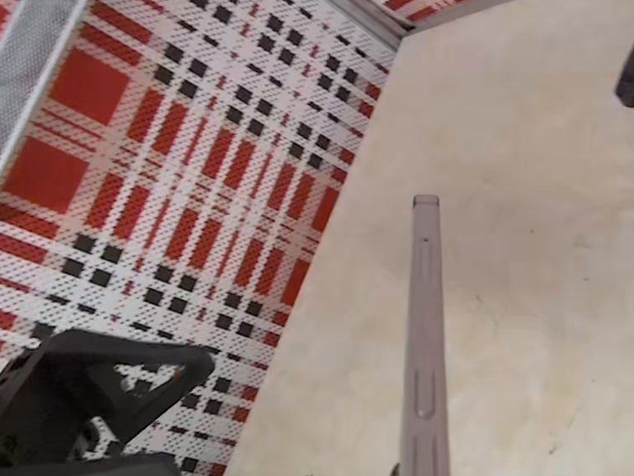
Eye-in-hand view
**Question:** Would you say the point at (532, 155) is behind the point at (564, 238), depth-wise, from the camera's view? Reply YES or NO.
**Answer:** YES.

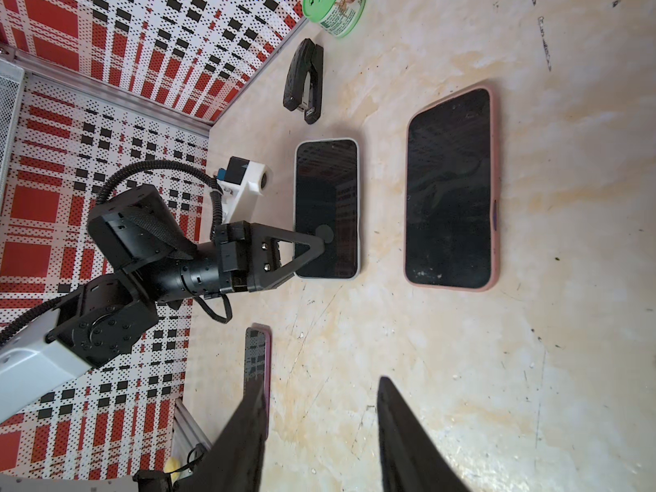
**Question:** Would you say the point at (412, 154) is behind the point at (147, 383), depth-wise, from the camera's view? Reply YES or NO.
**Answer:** NO.

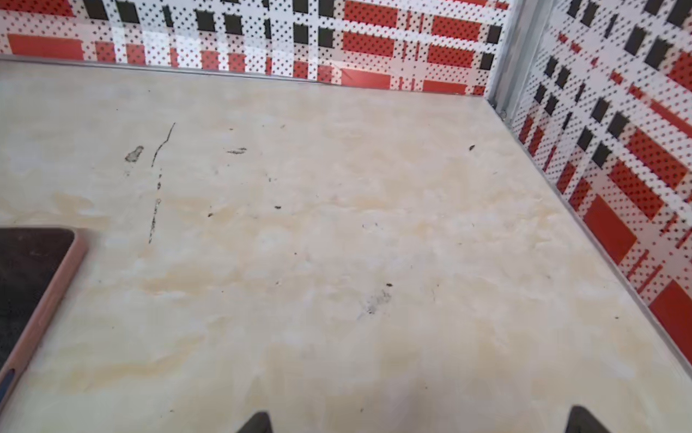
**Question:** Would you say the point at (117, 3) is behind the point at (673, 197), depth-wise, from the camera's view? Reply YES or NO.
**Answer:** YES.

